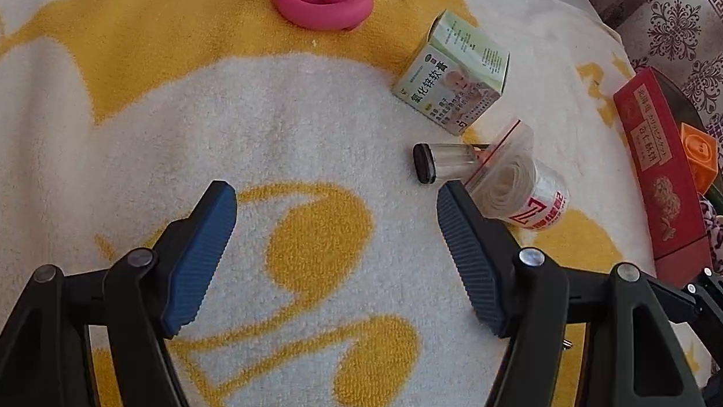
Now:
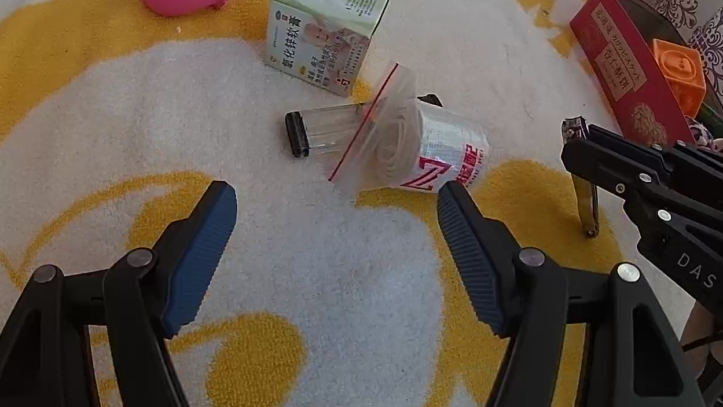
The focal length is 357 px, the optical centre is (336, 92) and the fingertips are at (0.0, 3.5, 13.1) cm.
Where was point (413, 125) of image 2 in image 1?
[528, 171]
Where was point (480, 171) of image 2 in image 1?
[561, 214]
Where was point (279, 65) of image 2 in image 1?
[407, 98]
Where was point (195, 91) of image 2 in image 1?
[333, 108]
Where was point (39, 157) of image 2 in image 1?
[162, 145]
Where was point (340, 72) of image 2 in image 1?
[462, 115]
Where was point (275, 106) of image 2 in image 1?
[403, 134]
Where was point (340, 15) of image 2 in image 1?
[478, 69]
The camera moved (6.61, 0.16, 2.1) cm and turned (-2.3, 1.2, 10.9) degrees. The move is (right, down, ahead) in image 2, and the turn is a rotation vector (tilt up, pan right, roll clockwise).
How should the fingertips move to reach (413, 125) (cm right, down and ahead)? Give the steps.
Match in image 1: (528, 171)
Lens distortion: too large to triangulate
Estimated depth: about 13.5 cm
Right of the camera = (x - centre x) * depth / focal length = (413 - 336) * 13.5 / 357 = 2.9 cm
Down from the camera = (y - centre y) * depth / focal length = (125 - 92) * 13.5 / 357 = 1.2 cm
Offset = (right, down, depth) - fingertips = (2.9, 1.2, 13.5) - (0.0, 3.5, 13.1) = (2.9, -2.3, 0.4) cm
Would the fingertips close on that exact spot? no
